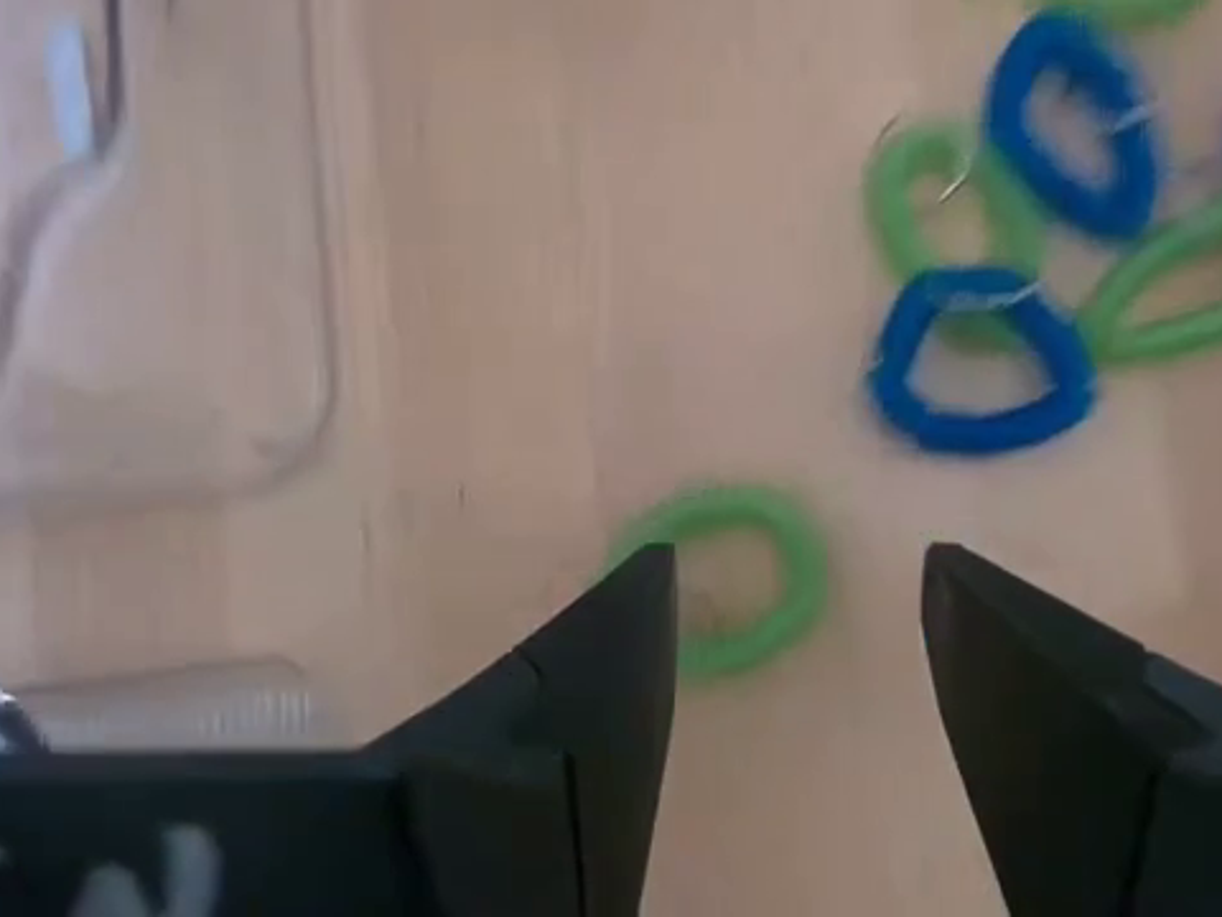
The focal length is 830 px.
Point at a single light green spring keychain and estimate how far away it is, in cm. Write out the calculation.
Position in the image: (721, 582)
Edges: (678, 491), (783, 651)
Span in the image = √((783 − 678)² + (651 − 491)²) = 191 px
Actual span ≈ 4.6 cm
Depth = focal length × actual span ÷ span in the image = 830 × 4.6 ÷ 191 = 20.0 cm
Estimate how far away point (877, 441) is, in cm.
20.6
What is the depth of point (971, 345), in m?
0.21
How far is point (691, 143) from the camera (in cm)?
21.1
